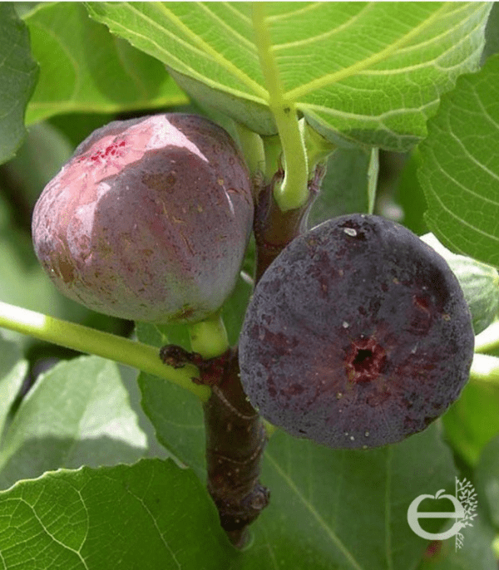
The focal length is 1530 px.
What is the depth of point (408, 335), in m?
0.306
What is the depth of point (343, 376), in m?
0.305
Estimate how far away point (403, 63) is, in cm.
31.4
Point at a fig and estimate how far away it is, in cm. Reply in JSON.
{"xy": [356, 336], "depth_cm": 30.4}
